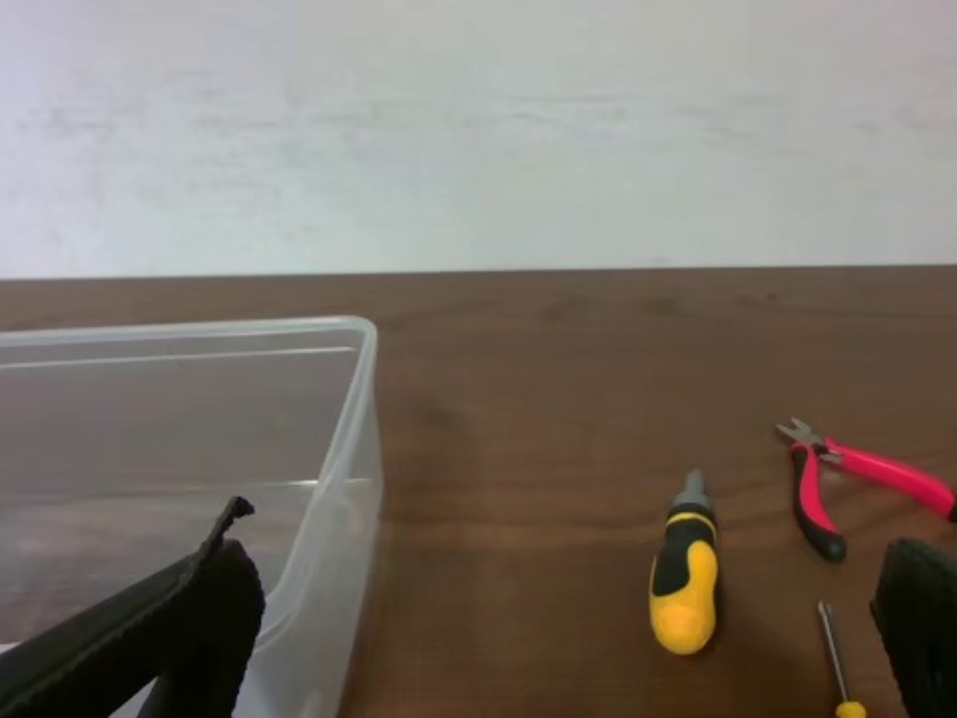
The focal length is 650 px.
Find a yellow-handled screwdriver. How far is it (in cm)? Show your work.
Position in the image: (684, 565)
Edge pixels: (654, 561), (716, 561)
Size in pixels = 716 - 654 = 62 px
Real size ≈ 2.6 cm
Distance = focal length · real size / size in pixels = 650 · 2.6 / 62 = 27.3 cm
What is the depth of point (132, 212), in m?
0.575
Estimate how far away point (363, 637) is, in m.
0.280
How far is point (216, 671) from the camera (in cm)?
8.5
